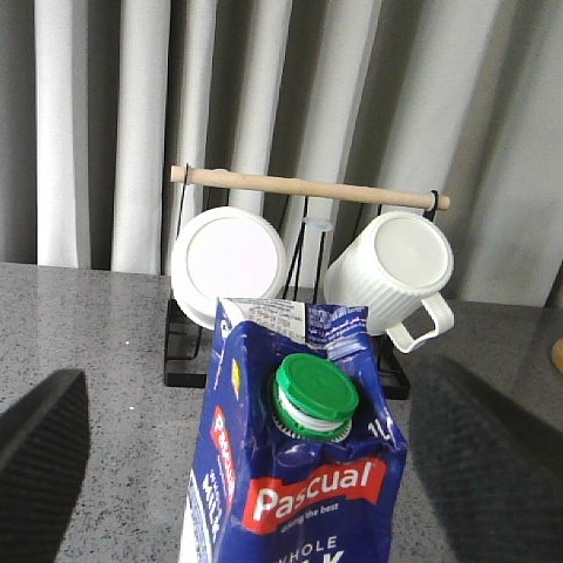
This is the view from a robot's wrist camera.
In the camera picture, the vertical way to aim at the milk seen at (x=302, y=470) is down.
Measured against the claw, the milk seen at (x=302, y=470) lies right.
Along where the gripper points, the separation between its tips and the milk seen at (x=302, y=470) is 0.06 meters.
